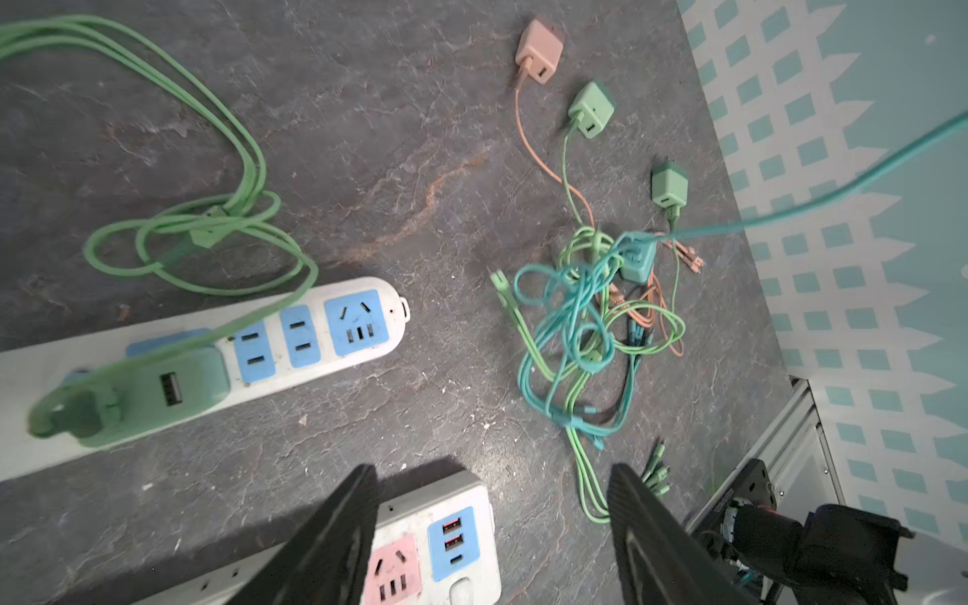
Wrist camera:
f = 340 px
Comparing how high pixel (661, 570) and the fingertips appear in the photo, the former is lower.
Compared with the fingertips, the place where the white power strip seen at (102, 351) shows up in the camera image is higher.
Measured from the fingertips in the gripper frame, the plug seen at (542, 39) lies 2.3 inches right, 5.8 inches up and 13.7 inches forward.
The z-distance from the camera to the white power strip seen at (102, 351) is 6.4 inches.
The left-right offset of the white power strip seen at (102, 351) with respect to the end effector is 7.3 inches left.
